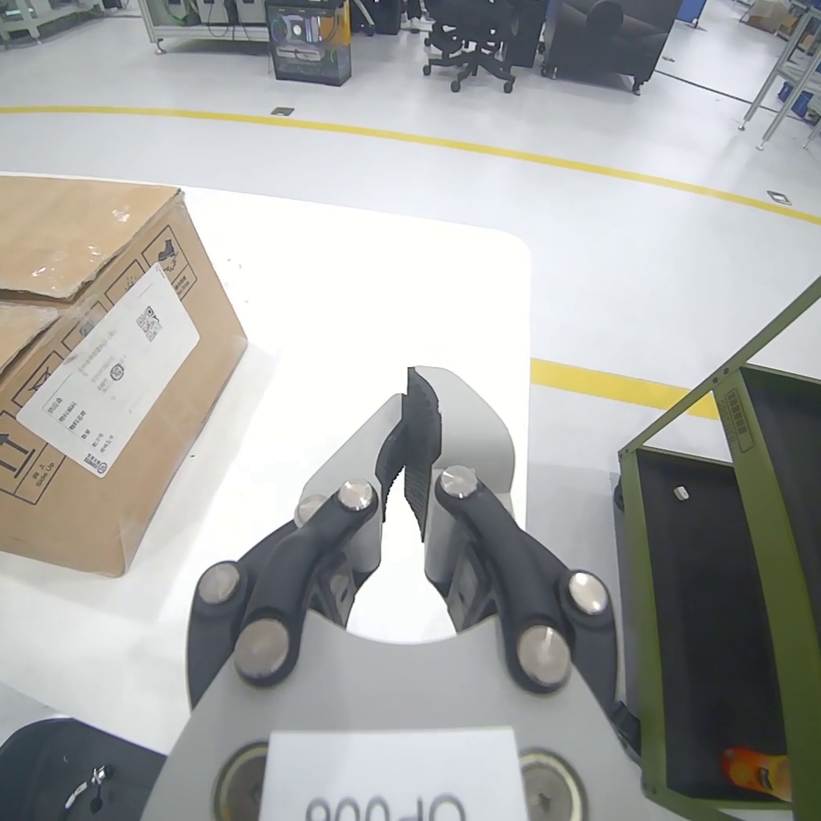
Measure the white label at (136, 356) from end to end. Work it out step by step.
True size ≈ 13.1 cm
Opposite edges: (57, 448), (182, 304)
Size in pixels = √((182 − 57)² + (448 − 304)²) = 191 px
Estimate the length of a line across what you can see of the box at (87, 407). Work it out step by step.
True size ≈ 27.7 cm
Opposite edges: (87, 180), (87, 570)
Size in pixels = 570 − 180 = 390 px
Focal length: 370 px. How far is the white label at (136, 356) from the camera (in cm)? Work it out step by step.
Distance = focal length × true size / size in pixels = 370 × 13.1 / 191 = 25.4 cm
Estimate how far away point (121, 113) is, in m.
2.061
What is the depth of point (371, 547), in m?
0.088
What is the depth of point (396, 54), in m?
2.756
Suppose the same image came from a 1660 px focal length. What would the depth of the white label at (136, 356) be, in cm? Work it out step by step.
Distance = focal length × true size / size in pixels = 1660 × 13.1 / 191 = 113.9 cm
